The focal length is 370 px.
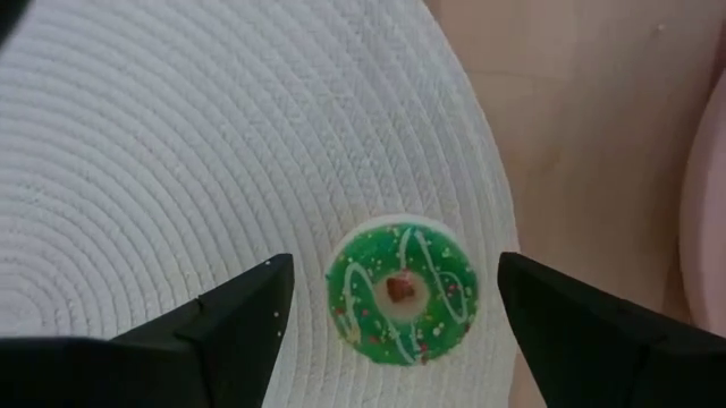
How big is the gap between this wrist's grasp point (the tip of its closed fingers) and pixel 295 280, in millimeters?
40

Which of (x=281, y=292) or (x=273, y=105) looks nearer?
(x=281, y=292)

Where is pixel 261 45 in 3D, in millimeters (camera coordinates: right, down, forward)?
(-33, -52, 117)

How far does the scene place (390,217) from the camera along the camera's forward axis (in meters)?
0.12

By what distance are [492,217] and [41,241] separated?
15.9 centimetres

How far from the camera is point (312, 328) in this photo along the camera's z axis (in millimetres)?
130

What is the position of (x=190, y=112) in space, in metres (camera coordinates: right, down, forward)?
(-0.058, -0.032, 0.121)

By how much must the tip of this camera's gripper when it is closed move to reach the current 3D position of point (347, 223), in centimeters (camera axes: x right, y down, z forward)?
(-1.6, -1.4, 1.5)

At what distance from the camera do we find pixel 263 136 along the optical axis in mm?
121

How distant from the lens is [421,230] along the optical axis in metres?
0.11

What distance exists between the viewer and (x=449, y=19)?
11.6cm

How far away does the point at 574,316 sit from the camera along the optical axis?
0.241 ft

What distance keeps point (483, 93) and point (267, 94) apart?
0.231 ft

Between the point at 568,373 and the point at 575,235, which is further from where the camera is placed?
the point at 575,235

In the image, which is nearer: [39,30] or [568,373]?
[568,373]

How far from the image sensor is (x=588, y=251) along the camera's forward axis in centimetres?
12.4

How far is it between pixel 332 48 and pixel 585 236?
0.343 ft

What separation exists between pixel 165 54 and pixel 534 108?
4.79 inches

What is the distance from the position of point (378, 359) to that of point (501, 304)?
4.7 centimetres

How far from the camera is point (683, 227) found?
110mm

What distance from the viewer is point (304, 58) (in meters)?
0.12

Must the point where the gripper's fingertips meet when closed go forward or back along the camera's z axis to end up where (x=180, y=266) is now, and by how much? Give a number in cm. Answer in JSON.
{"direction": "forward", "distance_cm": 2.0}

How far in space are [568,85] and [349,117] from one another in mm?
71

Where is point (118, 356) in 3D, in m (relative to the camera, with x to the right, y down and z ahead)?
(-0.028, 0.017, 0.042)

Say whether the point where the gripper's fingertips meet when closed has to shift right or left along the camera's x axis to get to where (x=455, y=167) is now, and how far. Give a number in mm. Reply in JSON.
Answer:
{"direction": "right", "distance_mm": 19}
